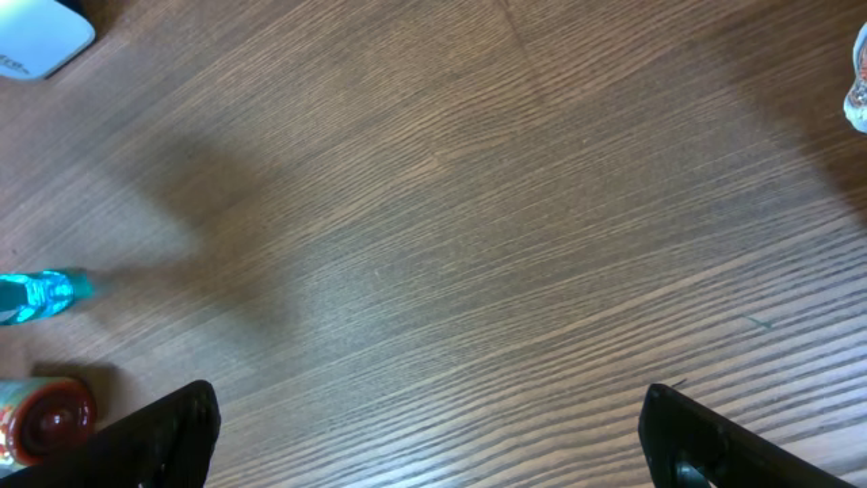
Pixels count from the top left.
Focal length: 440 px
How far away is the bottle @ (37,293) from the hand's fingertips?
A) 64 centimetres
B) 39 centimetres
C) 104 centimetres
-> B
Specify the displacement of the fingertips to the white barcode scanner @ (46,29), resolved along the gripper's left-right, up-down and forward-back axes.
A) right: 28 centimetres / down: 8 centimetres / forward: 28 centimetres
B) right: 28 centimetres / up: 8 centimetres / forward: 28 centimetres
C) left: 28 centimetres / down: 8 centimetres / forward: 28 centimetres
D) left: 28 centimetres / up: 8 centimetres / forward: 28 centimetres
-> D
